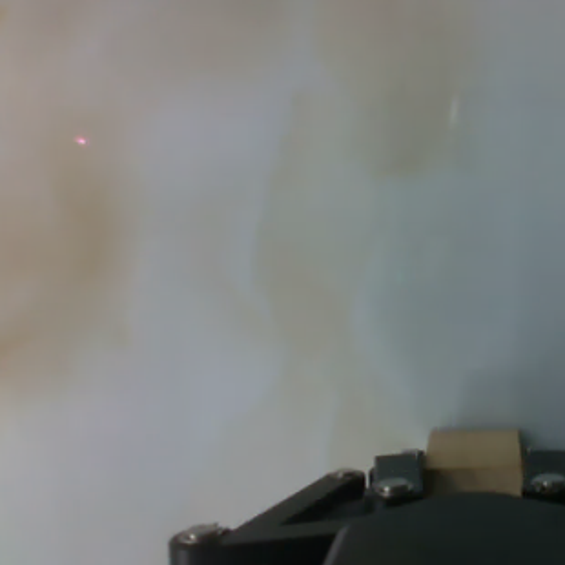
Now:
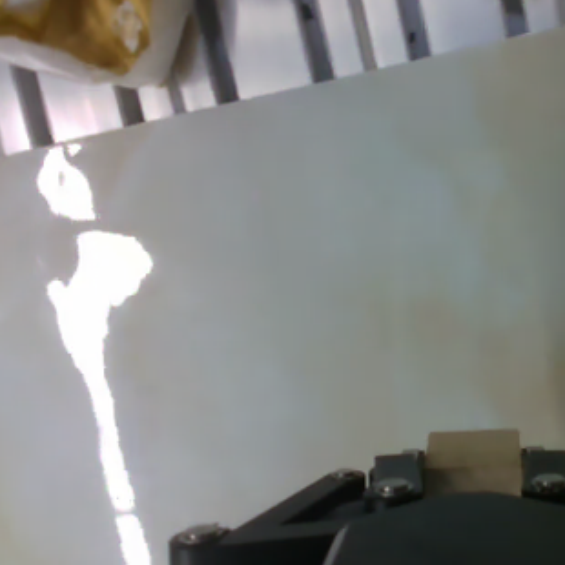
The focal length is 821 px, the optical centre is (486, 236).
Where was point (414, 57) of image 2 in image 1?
out of view
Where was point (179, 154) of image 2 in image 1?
out of view
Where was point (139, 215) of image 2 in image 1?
out of view
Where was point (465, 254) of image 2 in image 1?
out of view
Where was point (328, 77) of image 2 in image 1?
out of view
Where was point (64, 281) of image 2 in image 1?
out of view
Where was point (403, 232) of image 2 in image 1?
out of view
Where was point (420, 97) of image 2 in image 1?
out of view
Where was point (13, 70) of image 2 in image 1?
out of view
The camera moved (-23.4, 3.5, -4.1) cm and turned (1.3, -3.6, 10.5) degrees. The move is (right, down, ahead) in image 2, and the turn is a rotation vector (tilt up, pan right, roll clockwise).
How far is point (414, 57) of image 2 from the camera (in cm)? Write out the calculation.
In image 1: out of view, so can't triangulate
Estimated depth ≈ 32.4 cm
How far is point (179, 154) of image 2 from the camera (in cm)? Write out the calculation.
In image 1: out of view, so can't triangulate
Estimated depth ≈ 33.2 cm
